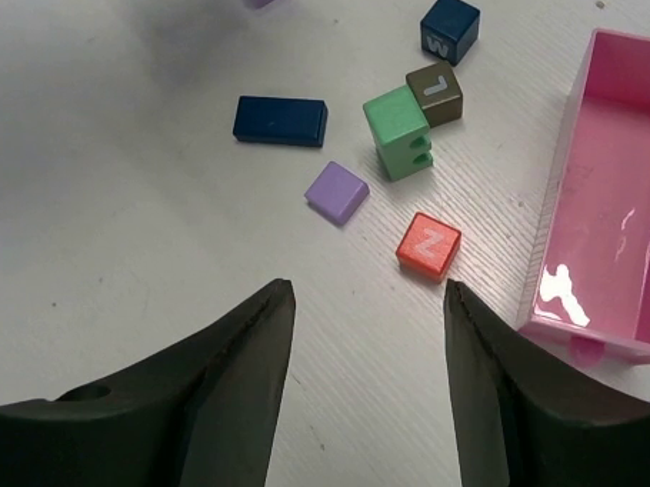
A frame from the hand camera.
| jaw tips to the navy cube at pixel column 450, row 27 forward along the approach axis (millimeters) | 251 |
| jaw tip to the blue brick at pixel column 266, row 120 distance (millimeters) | 256 |
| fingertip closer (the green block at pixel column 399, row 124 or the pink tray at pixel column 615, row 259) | green block |
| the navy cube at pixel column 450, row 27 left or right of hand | right |
